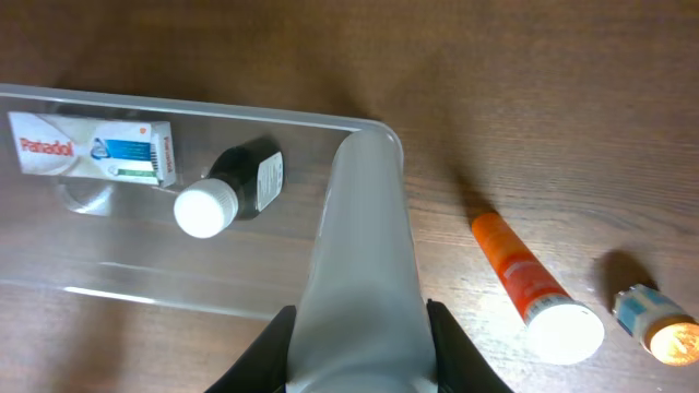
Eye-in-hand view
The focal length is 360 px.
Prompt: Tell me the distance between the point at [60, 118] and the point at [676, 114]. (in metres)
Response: 0.472

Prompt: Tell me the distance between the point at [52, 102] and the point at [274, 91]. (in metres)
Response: 0.197

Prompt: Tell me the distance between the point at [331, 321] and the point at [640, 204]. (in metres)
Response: 0.318

